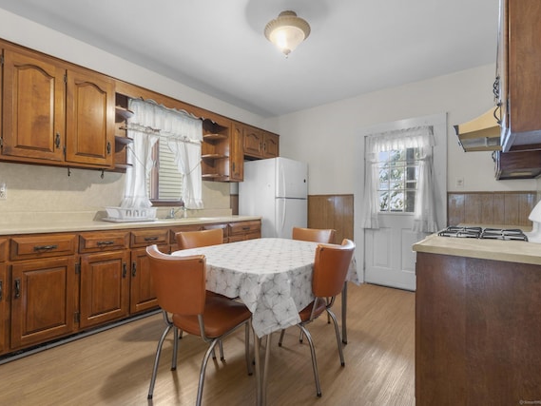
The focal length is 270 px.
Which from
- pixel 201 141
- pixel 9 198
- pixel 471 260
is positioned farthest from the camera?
pixel 201 141

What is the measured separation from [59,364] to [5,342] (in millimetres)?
387

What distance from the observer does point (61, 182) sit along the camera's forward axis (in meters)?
2.47

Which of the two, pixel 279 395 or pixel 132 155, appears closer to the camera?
pixel 279 395

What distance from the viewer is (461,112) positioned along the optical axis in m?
3.20

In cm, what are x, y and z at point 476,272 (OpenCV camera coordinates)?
(86, 29, 116)

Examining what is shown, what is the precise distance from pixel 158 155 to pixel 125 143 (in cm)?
51

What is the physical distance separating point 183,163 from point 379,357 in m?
2.87

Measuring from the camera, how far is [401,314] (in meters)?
2.69

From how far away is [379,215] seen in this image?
371 centimetres

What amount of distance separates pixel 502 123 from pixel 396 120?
8.40ft

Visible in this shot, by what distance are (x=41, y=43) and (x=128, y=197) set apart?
4.90 feet

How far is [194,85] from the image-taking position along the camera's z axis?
351 cm

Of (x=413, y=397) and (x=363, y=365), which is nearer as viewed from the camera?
(x=413, y=397)

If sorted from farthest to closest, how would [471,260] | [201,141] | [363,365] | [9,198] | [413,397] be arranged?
[201,141] → [9,198] → [363,365] → [413,397] → [471,260]

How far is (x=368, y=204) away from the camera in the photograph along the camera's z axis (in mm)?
3737

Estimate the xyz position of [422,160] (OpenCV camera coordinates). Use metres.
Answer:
(1.84, -0.52, 3.34)

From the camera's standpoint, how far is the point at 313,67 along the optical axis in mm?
3104

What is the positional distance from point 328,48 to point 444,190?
82.4 inches

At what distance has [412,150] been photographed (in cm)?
349

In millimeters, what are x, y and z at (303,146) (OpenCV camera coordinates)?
(542, -925, 4496)

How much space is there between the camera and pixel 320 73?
3.27 m

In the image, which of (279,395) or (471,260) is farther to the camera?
(279,395)
